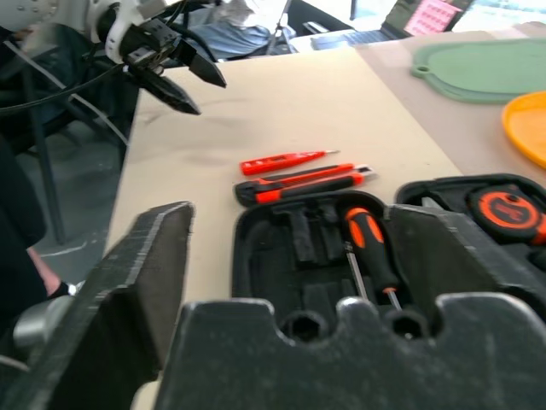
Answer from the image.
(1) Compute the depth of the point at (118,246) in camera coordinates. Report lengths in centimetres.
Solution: ~7.0 centimeters.
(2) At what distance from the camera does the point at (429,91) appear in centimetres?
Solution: ~50.9 centimeters.
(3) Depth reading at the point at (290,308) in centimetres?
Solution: ~26.5 centimeters.
